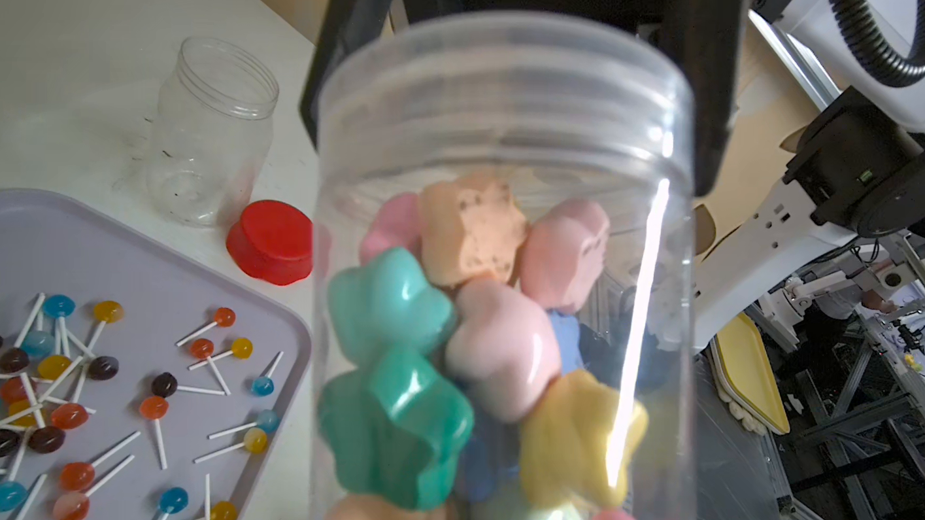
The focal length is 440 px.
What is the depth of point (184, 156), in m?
0.32
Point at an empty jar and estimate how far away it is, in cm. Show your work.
Position in the image: (211, 125)
Edges: (190, 226), (232, 43)
Size in pixels = √((232 − 190)² + (226 − 43)²) = 188 px
Physical size ≈ 14.0 cm
Depth = focal length × physical size / size in pixels = 440 × 14.0 / 188 = 32.8 cm
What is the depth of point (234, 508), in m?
0.28
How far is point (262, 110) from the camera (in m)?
0.32
